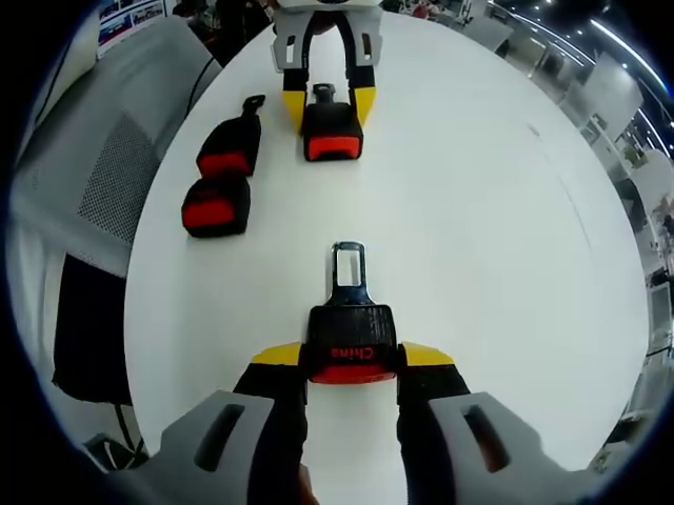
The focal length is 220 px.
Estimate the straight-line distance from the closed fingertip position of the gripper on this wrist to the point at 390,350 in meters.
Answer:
0.025

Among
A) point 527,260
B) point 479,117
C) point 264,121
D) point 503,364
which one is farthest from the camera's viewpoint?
point 479,117

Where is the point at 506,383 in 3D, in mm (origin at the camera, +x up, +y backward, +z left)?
(-111, -127, -138)

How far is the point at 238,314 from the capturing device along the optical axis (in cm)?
13.8

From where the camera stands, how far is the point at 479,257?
0.170 m

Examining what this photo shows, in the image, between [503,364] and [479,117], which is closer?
[503,364]

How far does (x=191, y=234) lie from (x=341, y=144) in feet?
0.485

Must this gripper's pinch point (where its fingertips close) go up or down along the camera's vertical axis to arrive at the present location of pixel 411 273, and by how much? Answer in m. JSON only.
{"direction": "up", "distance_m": 0.047}

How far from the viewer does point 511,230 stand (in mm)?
186

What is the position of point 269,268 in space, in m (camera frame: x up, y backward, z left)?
(-0.011, -0.152, 0.053)

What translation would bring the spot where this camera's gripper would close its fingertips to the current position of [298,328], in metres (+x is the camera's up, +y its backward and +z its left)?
(0.012, -0.013, 0.033)

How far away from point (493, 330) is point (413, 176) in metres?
0.157

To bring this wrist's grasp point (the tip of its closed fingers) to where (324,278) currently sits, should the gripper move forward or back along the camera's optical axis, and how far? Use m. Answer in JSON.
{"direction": "forward", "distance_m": 0.027}

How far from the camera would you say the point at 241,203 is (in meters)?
0.148

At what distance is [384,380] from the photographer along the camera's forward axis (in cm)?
11.6

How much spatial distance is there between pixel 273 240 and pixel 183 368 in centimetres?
12.3

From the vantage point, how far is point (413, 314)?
0.147m

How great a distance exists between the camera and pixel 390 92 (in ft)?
0.861

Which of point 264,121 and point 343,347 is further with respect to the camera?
point 264,121

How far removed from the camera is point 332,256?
0.516ft

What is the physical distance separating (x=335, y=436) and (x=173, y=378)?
12.6 centimetres

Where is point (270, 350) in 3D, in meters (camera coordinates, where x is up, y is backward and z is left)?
(-0.047, -0.096, 0.035)

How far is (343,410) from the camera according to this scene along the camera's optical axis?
119mm

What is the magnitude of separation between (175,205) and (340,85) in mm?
264

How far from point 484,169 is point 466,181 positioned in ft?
0.162

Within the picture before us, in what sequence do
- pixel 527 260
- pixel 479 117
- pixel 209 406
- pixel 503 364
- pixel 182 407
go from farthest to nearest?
pixel 479 117 → pixel 527 260 → pixel 503 364 → pixel 182 407 → pixel 209 406
